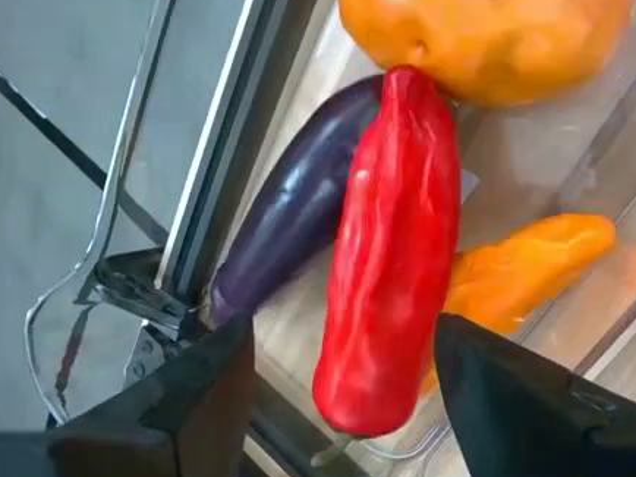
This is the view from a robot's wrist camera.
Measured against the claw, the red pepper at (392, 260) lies right.
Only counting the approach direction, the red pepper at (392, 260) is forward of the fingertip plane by 4.4 centimeters.
